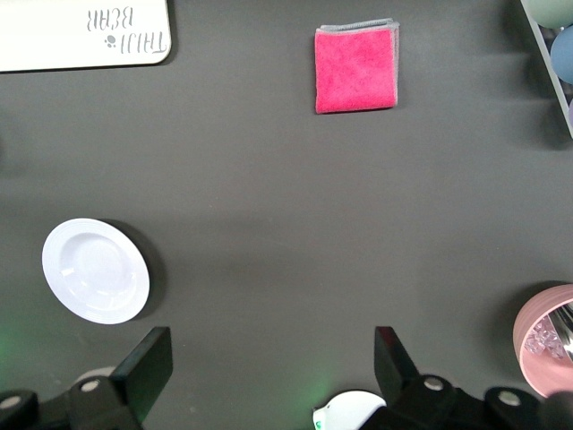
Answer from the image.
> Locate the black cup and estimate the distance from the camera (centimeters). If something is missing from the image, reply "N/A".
N/A
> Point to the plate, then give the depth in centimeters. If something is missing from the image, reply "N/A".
(95, 270), 68.1 cm
